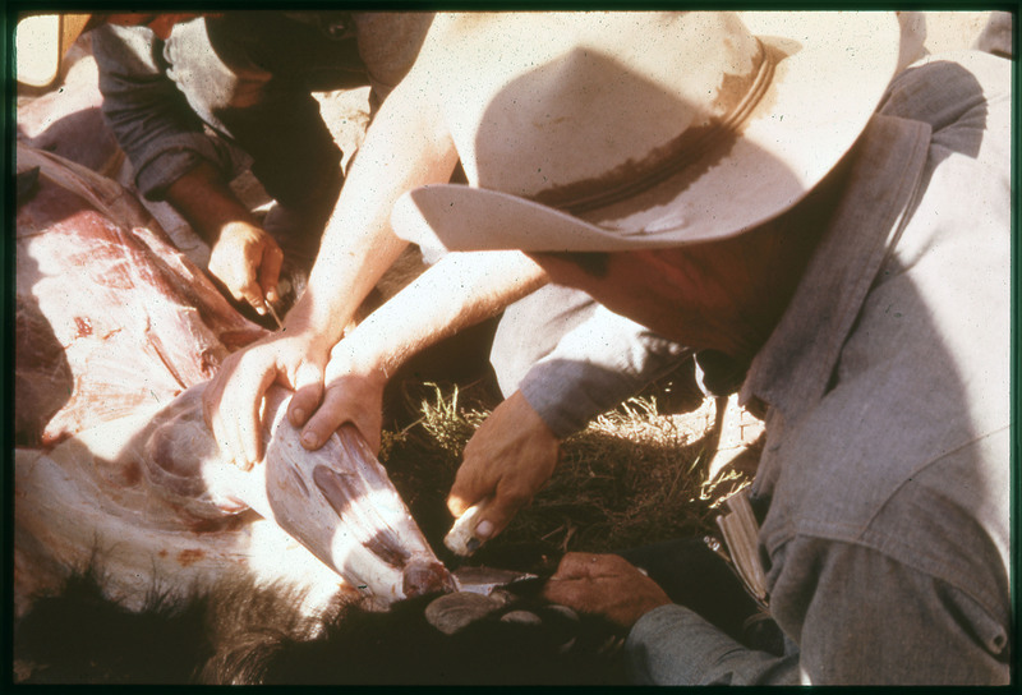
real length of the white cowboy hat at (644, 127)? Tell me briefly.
Roughly 319 millimeters.
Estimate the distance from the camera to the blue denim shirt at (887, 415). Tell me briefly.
About 550 millimeters from the camera.
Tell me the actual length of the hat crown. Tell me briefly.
close to 197 millimeters
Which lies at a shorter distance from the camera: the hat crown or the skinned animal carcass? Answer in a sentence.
The hat crown is nearer.
